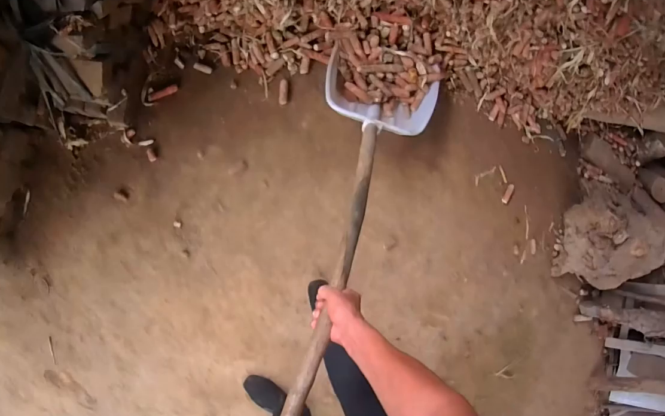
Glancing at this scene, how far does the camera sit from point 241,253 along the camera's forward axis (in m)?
1.154

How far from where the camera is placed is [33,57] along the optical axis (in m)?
0.724

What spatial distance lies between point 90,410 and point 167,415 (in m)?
0.366

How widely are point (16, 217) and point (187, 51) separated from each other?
864 millimetres

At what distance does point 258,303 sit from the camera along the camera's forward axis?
1.144m

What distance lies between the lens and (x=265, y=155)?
1.210m

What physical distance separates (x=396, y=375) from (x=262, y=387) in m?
0.853

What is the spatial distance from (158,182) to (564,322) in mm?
1770

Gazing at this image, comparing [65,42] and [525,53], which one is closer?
[65,42]

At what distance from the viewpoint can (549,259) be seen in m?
1.364

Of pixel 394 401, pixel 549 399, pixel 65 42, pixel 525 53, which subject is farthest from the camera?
pixel 549 399

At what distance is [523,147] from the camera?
4.488 ft

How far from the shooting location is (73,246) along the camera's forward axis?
104.4 cm

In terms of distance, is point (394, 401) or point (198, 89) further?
point (198, 89)

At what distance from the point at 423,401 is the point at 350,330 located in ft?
0.603

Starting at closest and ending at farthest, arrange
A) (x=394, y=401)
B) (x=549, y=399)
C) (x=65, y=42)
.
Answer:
(x=394, y=401), (x=65, y=42), (x=549, y=399)

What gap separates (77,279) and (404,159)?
1237mm

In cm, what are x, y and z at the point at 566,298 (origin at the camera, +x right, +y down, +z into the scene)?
(107.3, 36.6, 138.7)

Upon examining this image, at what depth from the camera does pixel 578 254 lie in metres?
1.214

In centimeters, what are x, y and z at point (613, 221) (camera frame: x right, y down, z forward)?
(104.6, 0.6, 107.3)

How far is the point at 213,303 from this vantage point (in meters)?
1.127

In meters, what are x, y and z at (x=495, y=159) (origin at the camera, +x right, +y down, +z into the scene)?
(0.646, -0.207, 1.352)
